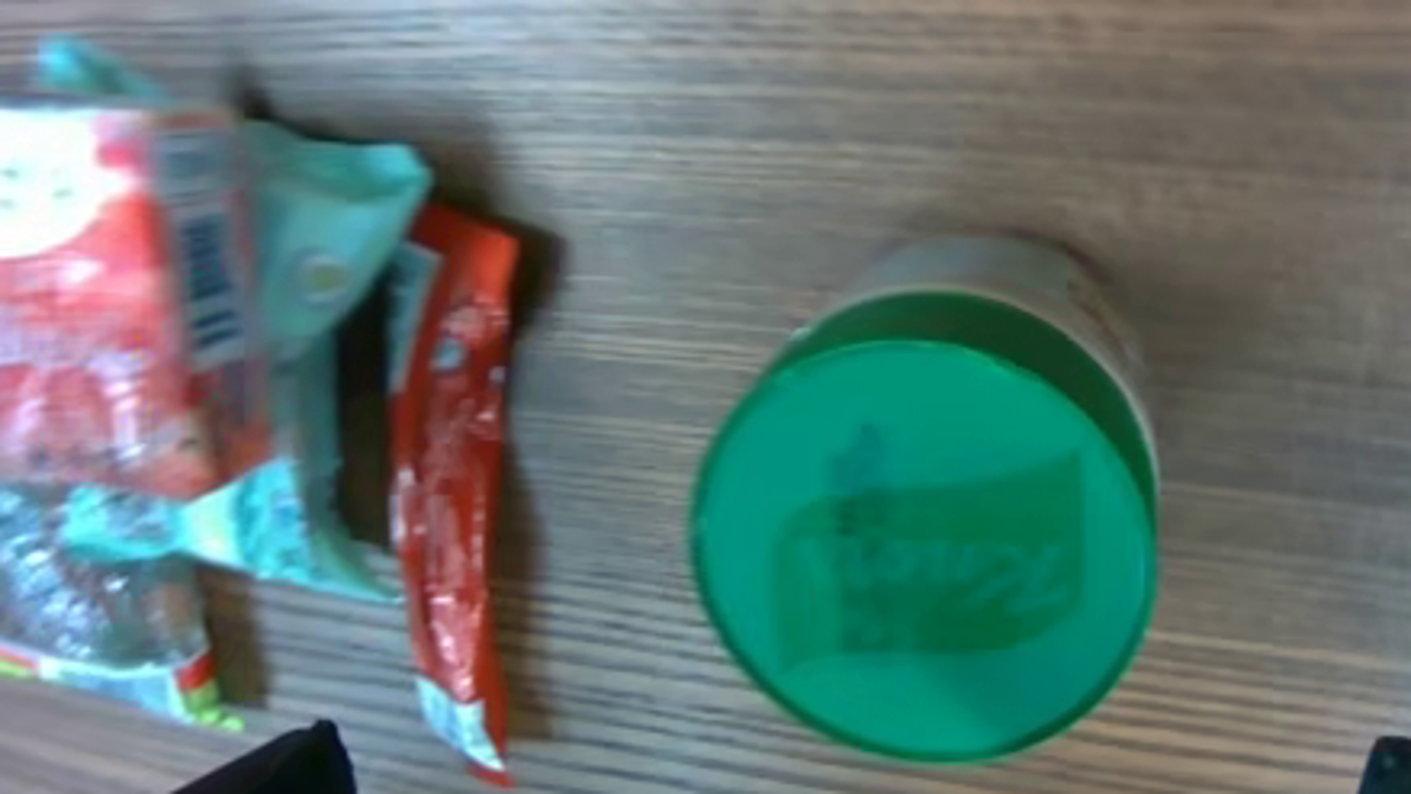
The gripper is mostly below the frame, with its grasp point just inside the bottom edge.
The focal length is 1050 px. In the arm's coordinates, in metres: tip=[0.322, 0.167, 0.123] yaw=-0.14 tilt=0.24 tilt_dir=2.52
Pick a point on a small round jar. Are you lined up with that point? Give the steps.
Small round jar: at (927, 541)
Spot straight below the gripper: (933, 540)
Gap right in the picture ≈ -0.001 m
Gap up in the picture ≈ -0.001 m
Picture right, in the arm's axes = (cos(yaw), sin(yaw)) = (cos(-0.14), sin(-0.14)) = (0.990, -0.140)
Picture up, in the arm's axes = (-sin(yaw), cos(yaw)) = (0.140, 0.990)
Move = gap right × picture right + gap up × picture up = -0.001 × (0.990, -0.140) + (-0.001) × (0.140, 0.990) = (-0.001, -0.001) m
Target = tip + move = (0.322, 0.167) + (-0.001, -0.001) = (0.321, 0.166) m
Distance to move = √((-0.001)² + (-0.001)²) = 0.001 m
Lined up (within 0.02 m)? 0.001 < 0.02, so yes
